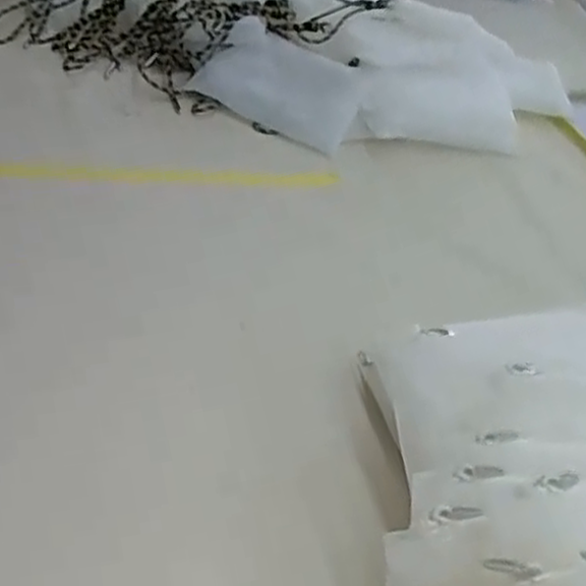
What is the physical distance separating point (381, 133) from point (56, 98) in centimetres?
39.1

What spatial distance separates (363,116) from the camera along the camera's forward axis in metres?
0.898

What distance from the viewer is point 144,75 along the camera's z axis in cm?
91.1

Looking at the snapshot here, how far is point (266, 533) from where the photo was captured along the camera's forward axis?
493 mm

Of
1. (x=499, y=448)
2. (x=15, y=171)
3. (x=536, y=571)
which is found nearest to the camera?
(x=536, y=571)

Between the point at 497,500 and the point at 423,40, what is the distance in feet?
2.187

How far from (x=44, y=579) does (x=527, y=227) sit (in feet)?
2.101

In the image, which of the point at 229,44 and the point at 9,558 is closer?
the point at 9,558

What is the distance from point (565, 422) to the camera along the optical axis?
491 millimetres

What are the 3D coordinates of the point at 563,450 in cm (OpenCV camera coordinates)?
(16.4, 9.5, 48.4)

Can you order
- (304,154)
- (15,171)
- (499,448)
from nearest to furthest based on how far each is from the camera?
(499,448) → (15,171) → (304,154)

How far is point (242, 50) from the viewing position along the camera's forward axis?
0.913 meters

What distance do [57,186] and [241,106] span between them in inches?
9.76

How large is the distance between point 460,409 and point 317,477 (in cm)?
9.9

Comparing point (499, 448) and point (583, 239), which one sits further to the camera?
point (583, 239)

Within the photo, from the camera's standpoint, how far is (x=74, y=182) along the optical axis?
2.511 feet

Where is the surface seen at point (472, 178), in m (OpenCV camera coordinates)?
(0.212, -0.137, 0.920)

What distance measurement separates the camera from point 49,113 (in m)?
0.923

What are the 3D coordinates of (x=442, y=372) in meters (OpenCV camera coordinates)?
(0.094, 0.050, 0.497)

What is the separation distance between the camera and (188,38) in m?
0.910

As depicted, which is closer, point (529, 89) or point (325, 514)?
point (325, 514)

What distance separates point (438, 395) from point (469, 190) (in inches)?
18.33

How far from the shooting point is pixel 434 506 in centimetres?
43.2
